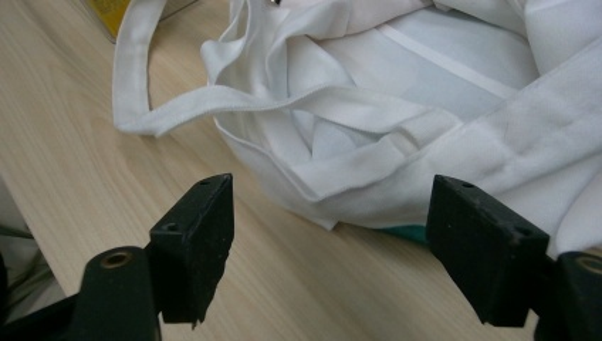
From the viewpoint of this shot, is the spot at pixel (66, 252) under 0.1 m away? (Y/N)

N

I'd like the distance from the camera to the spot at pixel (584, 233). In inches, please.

5.5 in

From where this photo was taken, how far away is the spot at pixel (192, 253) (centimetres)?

6.7 cm

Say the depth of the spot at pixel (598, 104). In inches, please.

4.9 in

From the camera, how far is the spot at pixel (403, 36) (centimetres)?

24.6 cm

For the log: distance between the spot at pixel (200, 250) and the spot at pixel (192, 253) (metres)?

0.005 m

